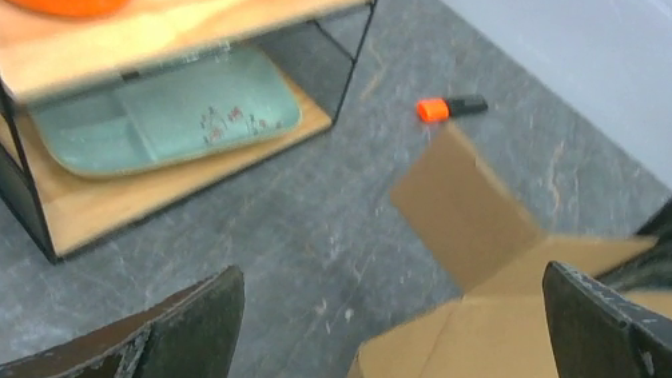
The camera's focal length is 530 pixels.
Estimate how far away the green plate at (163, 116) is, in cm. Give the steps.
Real size ~ 21.6 cm
Edge pixels: (47, 148), (286, 83)
Size in the image = sqrt((286 - 47)**2 + (148 - 83)**2) = 248 px
Distance from the camera = focal length * real size / size in the image = 530 * 21.6 / 248 = 46.2 cm
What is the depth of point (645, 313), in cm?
10.6
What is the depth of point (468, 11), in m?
0.833
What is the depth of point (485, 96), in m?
0.707
